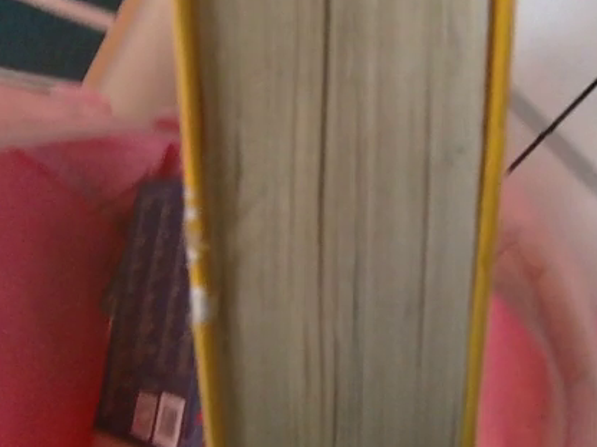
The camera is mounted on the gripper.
3.4 inches: is the yellow book near 340,208 farther than that from the camera? True or false?
Answer:
False
Where along the depth axis is the surface at 403,434, counting from the camera, in inches? Roughly is fine.
Answer:
2 inches
Please report the distance between the lens and the surface at 541,301. I need it in inches. Roughly is fine.
Answer:
11 inches
The surface at 576,341 or the surface at 237,358, which one's closer?
Answer:
The surface at 237,358
